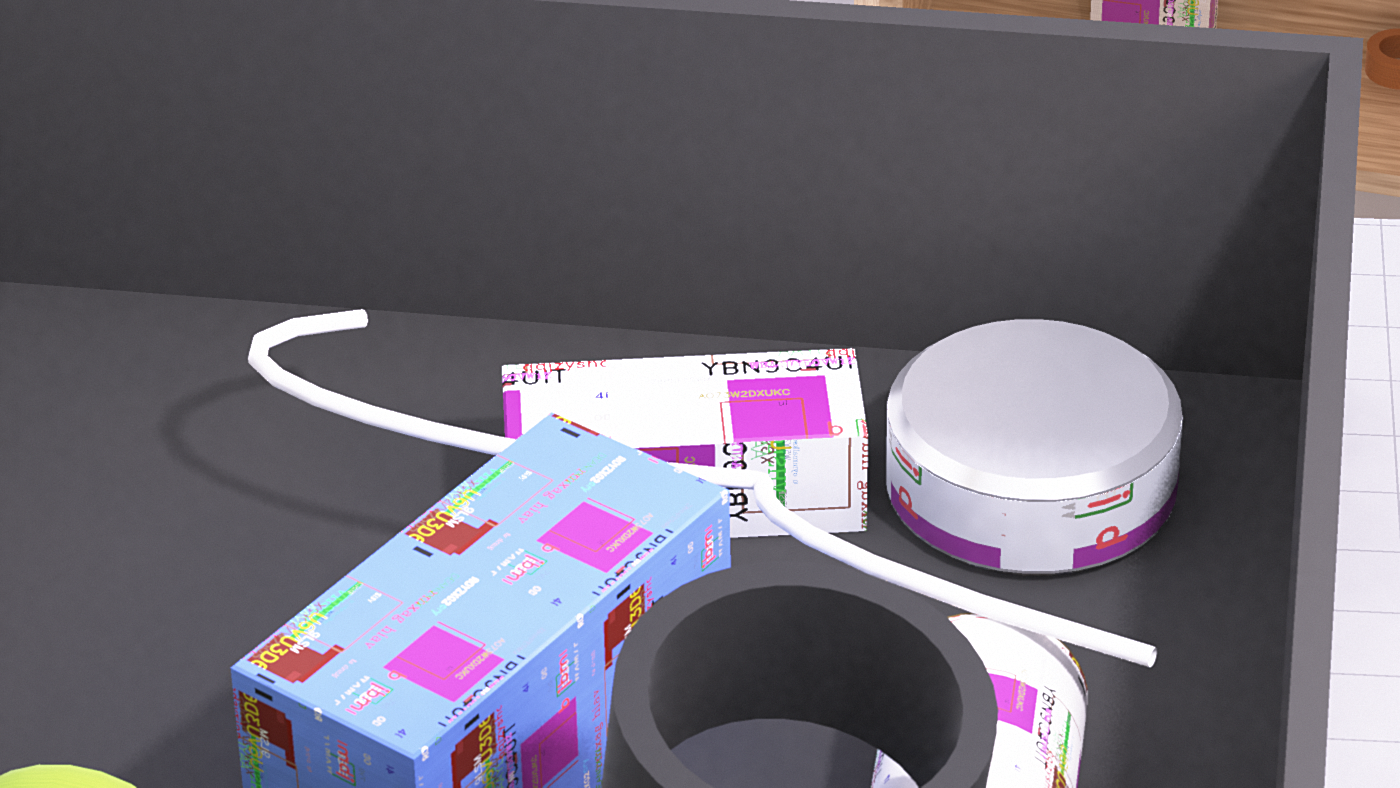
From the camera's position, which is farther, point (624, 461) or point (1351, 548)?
point (1351, 548)

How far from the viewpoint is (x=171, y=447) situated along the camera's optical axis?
131.4 cm

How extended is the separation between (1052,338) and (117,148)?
0.960 feet

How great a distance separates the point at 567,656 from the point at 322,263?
258 millimetres

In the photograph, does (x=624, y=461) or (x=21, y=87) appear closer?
(x=624, y=461)

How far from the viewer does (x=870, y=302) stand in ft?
4.392

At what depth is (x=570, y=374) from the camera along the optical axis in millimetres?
1279

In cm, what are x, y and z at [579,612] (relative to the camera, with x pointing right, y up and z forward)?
(-3.1, -5.7, 114.0)

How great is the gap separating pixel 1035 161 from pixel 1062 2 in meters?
1.828

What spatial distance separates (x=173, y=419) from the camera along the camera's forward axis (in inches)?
52.15

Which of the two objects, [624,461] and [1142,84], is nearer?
[624,461]

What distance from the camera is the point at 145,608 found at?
1.253 metres

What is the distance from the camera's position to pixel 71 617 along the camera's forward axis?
4.103 feet

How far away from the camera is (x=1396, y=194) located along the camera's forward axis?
293.7 centimetres

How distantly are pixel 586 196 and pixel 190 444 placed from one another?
14.1cm

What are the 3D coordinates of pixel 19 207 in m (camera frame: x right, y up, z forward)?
(-0.211, 0.058, 1.365)

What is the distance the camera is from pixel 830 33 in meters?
1.283

